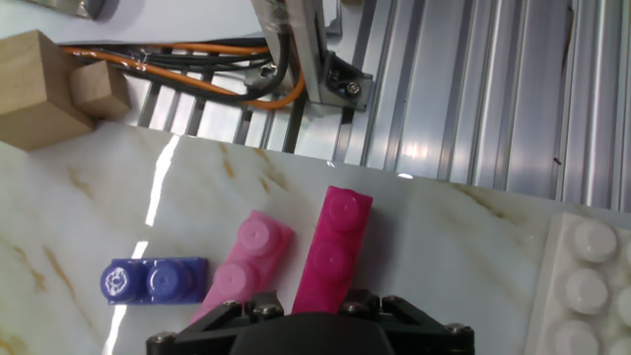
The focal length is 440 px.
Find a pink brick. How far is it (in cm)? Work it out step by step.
Pixel: (336, 245)
Opposite edges: (311, 248), (356, 261)
Apparent size = sqrt((356 - 311)^2 + (261 - 248)^2) = 47 px
True size ≈ 3.0 cm
Depth = focal length * true size / apparent size = 440 * 3.0 / 47 = 28.1 cm
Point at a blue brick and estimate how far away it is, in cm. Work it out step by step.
Pixel: (141, 281)
Opposite edges: (154, 258), (154, 304)
Apparent size = 304 - 258 = 46 px
True size ≈ 3.0 cm
Depth = focal length * true size / apparent size = 440 * 3.0 / 46 = 28.7 cm
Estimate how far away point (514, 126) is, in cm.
33.8
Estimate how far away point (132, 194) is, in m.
0.345
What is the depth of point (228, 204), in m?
0.337
